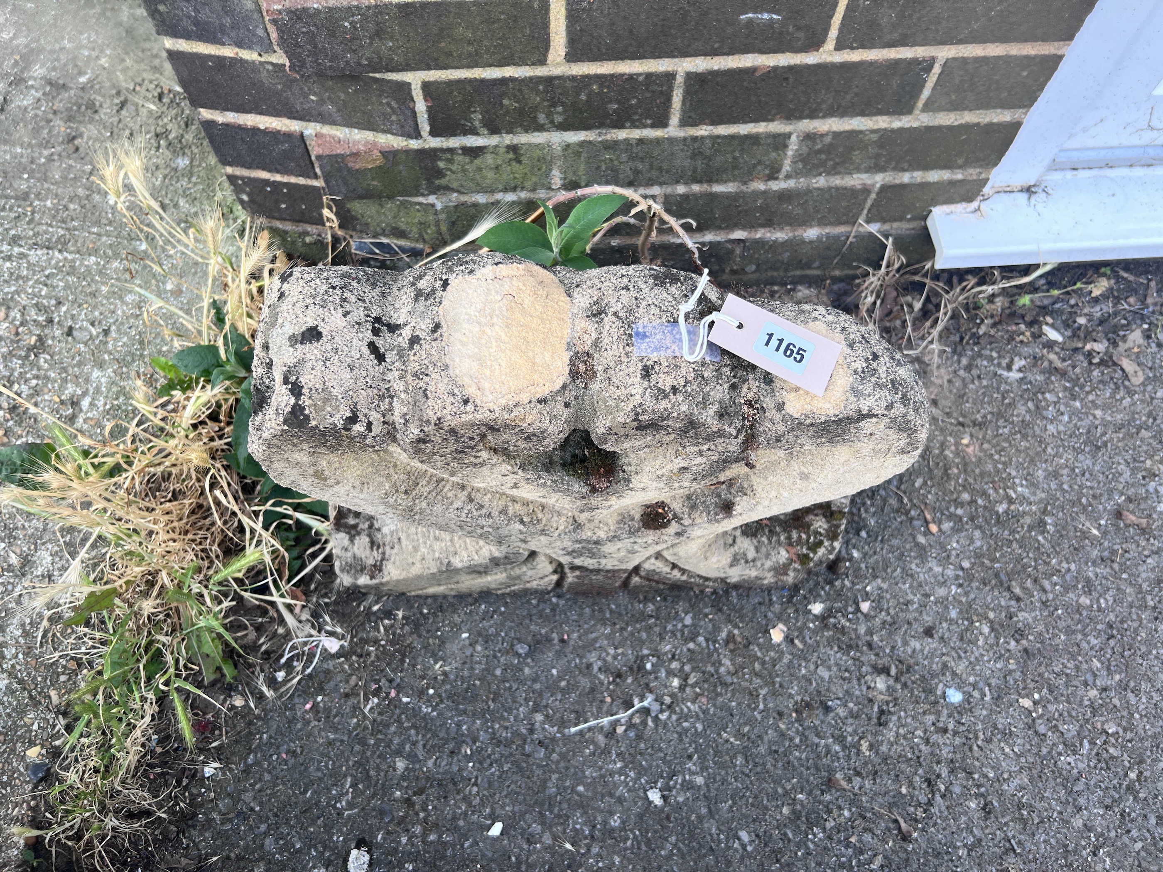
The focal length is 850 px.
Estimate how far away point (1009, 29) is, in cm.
80.2
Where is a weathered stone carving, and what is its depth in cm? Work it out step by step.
Pixel: (562, 430)
Edge pixels: (255, 398), (911, 463)
Span in the image = √((911 - 255)² + (463 - 398)²) = 659 px
Real span ≈ 46.3 cm
Depth = focal length · real span / span in the image = 850 · 46.3 / 659 = 59.7 cm
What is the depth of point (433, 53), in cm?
76.7
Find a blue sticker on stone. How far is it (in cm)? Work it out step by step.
Pixel: (669, 341)
Edge pixels: (634, 337), (717, 348)
Span in the image = √((717 - 634)² + (348 - 337)²) = 84 px
Real span ≈ 5.6 cm
Depth = focal length · real span / span in the image = 850 · 5.6 / 84 = 56.7 cm
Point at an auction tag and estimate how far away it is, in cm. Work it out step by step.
Pixel: (777, 345)
Edge pixels: (715, 321), (830, 371)
Span in the image = √((830 - 715)² + (371 - 321)²) = 125 px
Real span ≈ 8.4 cm
Depth = focal length · real span / span in the image = 850 · 8.4 / 125 = 57.1 cm
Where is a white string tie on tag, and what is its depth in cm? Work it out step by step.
Pixel: (701, 324)
Edge pixels: (693, 362), (707, 270)
Span in the image = √((707 - 693)² + (362 - 270)²) = 93 px
Real span ≈ 6.2 cm
Depth = focal length · real span / span in the image = 850 · 6.2 / 93 = 56.7 cm
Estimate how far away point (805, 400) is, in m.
0.584
